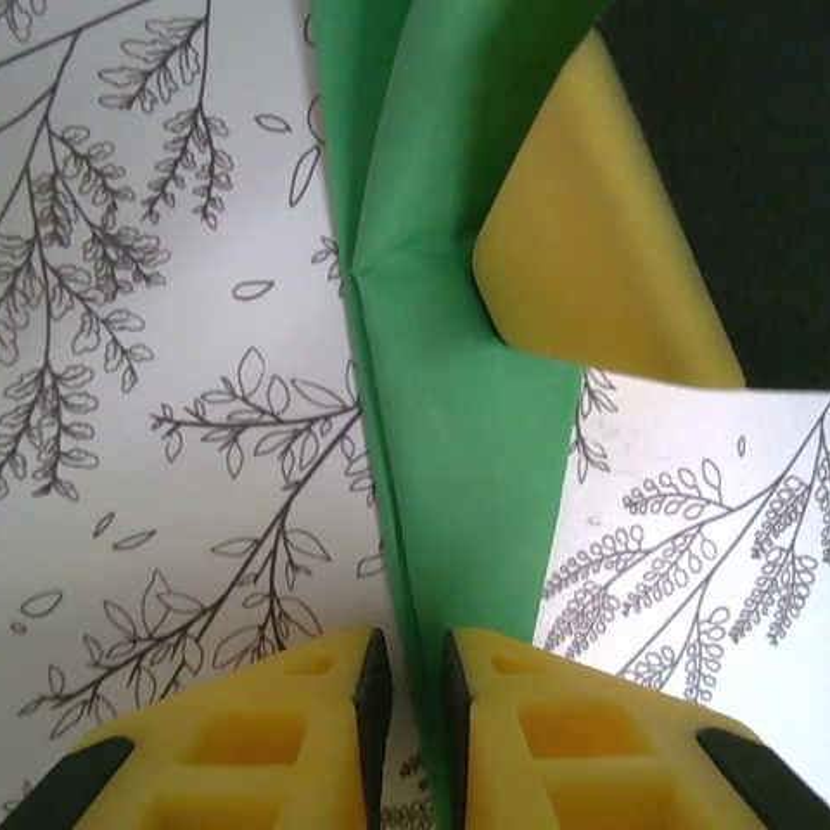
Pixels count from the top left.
The arm brings its fingertips to the thin bright-green paper seen at x=446, y=452 by translating the gripper 5 millimeters right, 25 millimeters up and 16 millimeters forward.
